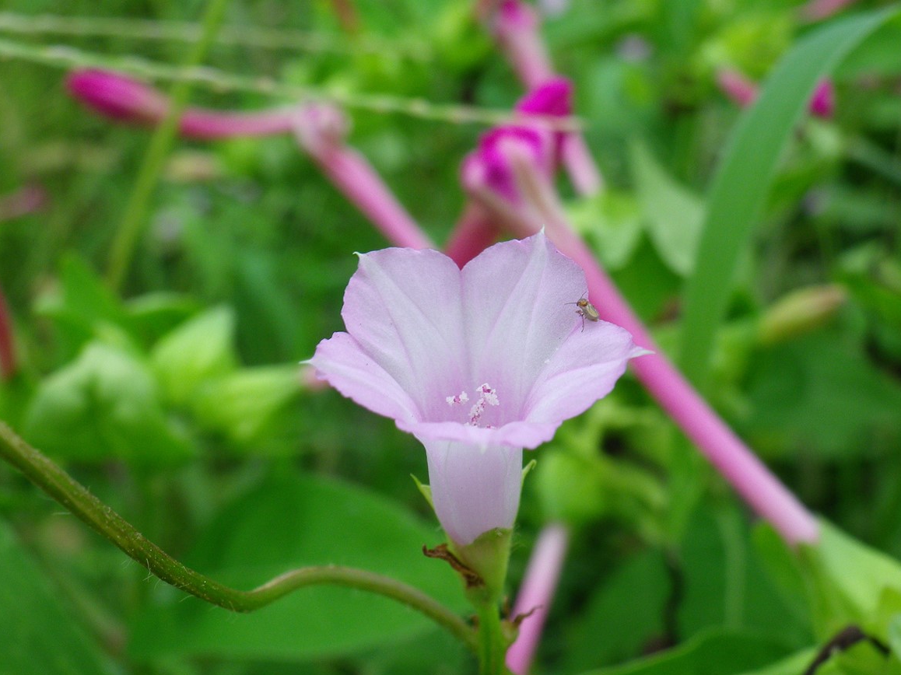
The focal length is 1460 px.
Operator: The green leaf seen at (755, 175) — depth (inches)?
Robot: 3.9 in
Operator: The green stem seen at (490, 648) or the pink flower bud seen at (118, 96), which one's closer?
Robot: The green stem
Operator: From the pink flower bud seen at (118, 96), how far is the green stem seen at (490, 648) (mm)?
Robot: 76 mm
